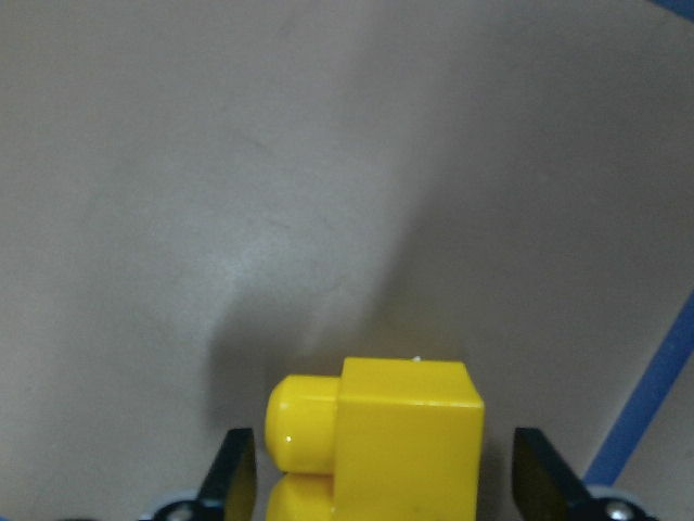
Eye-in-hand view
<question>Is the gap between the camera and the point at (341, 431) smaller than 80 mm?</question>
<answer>nope</answer>
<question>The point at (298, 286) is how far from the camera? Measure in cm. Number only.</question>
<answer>16.2</answer>
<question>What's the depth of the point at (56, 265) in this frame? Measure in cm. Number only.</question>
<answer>16.3</answer>
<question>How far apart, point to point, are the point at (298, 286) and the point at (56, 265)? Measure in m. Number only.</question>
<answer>0.079</answer>
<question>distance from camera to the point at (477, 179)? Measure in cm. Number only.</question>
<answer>15.6</answer>
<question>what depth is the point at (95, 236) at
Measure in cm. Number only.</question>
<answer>16.1</answer>
